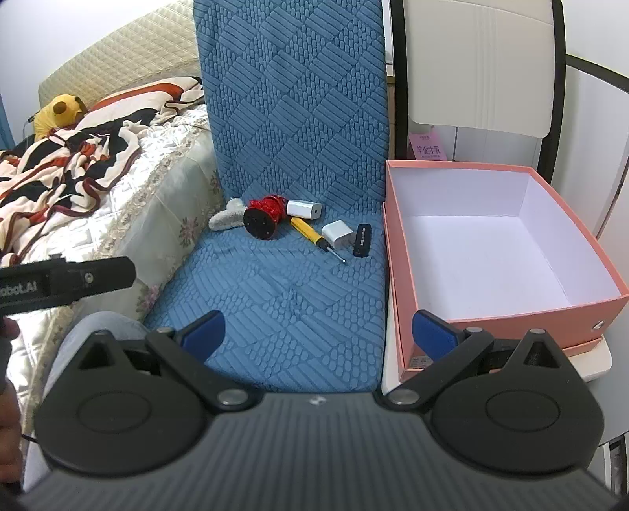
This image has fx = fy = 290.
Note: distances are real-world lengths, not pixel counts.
point-to-point distance point (192, 245)–point (336, 180): 307 millimeters
viewer distance to point (371, 9): 351 millimeters
point (167, 156) depth (from camera): 515 millimeters
depth margin point (336, 180) over point (559, 274): 189 millimeters
distant one of point (192, 245), point (444, 293): Point (192, 245)
point (444, 107) camera distance: 431 millimeters
point (559, 274) to point (444, 107) straight line: 349 millimeters
distance between point (167, 156) and point (371, 9): 470 millimeters
